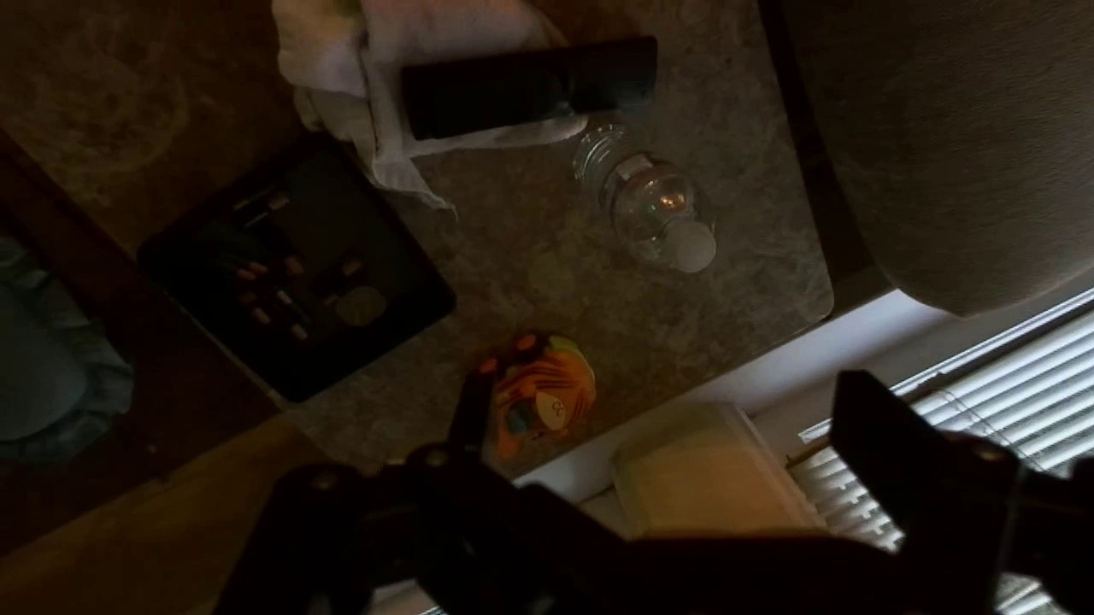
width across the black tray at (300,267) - 173 mm
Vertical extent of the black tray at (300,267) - 43 mm
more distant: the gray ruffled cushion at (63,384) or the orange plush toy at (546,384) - the gray ruffled cushion
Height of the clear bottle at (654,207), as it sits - 197 mm
